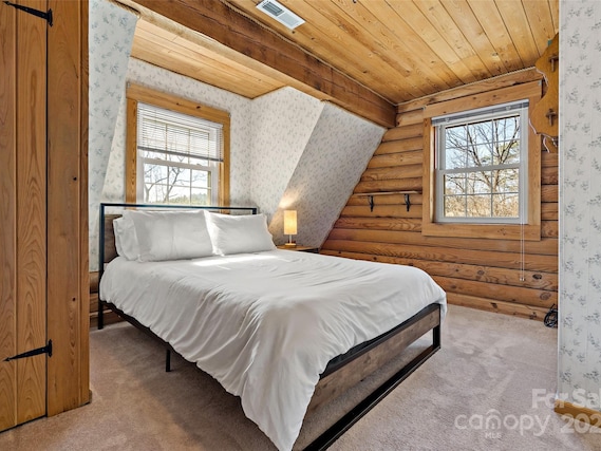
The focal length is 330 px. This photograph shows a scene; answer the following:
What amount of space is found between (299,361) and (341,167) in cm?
318

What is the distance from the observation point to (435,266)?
388cm

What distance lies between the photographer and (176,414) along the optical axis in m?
1.68

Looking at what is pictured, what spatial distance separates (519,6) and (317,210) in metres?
2.93

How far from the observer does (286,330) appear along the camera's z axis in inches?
53.7

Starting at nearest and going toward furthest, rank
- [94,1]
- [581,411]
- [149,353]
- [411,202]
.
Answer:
[581,411], [94,1], [149,353], [411,202]

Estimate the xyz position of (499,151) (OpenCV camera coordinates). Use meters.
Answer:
(2.12, -0.79, 3.50)

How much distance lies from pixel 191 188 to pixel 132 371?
2.09 m

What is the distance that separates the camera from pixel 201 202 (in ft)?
12.4

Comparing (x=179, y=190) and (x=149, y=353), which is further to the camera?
(x=179, y=190)

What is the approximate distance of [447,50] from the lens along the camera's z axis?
112 inches

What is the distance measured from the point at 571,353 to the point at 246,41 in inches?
110

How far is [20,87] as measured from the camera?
5.05 ft

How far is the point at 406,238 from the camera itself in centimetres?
413

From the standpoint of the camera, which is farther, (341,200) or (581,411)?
(341,200)

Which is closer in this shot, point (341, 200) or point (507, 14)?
point (507, 14)

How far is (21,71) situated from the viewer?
5.06ft

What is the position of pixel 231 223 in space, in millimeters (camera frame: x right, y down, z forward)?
(-699, -21, 3365)

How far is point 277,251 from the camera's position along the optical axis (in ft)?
11.2

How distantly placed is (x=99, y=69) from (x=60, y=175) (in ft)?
3.63

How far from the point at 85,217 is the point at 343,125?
109 inches

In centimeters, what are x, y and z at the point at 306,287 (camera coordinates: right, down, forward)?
(4, 34, 179)

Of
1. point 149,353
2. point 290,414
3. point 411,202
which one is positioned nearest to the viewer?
point 290,414
